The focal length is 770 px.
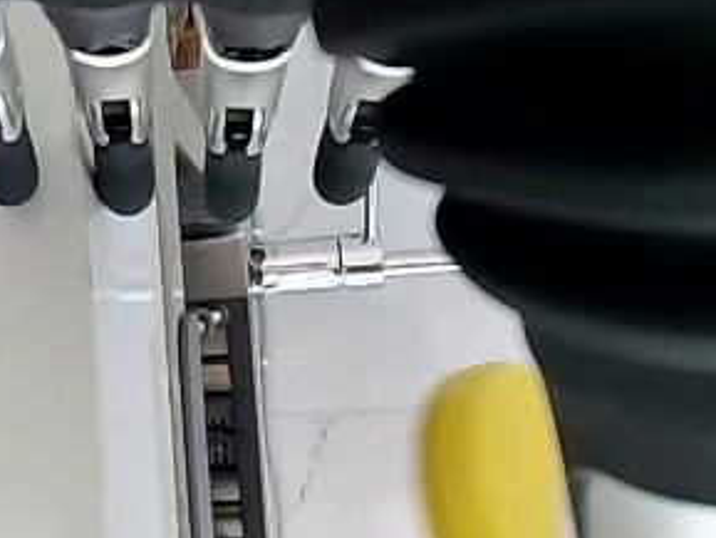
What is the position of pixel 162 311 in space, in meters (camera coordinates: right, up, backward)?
(-0.047, -0.010, -0.180)

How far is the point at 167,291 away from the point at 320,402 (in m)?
0.57

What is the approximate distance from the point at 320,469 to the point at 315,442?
0.089 feet

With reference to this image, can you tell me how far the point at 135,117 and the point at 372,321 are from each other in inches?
23.59

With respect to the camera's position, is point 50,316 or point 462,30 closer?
point 462,30

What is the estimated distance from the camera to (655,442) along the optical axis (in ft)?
0.27

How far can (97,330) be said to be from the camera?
170 millimetres

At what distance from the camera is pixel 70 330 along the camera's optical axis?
6.72 inches

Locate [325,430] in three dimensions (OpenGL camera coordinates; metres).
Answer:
(-0.032, -0.154, -0.739)

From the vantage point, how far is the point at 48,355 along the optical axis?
171 millimetres

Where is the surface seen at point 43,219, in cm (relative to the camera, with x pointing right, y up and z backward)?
(-7.4, 1.2, -17.4)

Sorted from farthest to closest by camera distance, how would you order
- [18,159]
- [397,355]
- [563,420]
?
[397,355] > [18,159] > [563,420]

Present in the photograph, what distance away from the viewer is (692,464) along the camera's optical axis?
0.273 feet

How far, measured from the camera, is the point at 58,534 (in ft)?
0.56

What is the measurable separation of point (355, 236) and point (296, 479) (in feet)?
0.79

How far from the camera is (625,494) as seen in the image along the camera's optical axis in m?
0.09

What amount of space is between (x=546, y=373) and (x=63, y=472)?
128 millimetres

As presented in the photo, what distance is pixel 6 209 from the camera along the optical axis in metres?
0.17

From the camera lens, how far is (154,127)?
0.17 m

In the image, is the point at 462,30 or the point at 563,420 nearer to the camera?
the point at 462,30

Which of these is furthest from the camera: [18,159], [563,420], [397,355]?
[397,355]

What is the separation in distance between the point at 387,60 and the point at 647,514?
0.198 ft

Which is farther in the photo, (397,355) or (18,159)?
(397,355)
